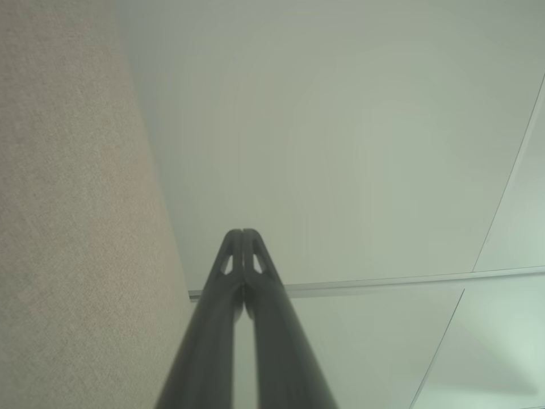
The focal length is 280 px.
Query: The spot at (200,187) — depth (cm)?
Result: Roughly 79.6 cm from the viewpoint.
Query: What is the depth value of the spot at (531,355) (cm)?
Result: Estimated at 122.7 cm.
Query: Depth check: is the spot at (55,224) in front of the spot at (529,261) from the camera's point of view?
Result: yes
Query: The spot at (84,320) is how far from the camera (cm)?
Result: The depth is 19.9 cm.
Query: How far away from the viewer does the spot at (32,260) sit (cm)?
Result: Roughly 15.6 cm.
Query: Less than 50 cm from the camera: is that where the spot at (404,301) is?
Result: no
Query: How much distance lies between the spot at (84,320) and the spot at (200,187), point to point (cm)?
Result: Looks like 61.7 cm.
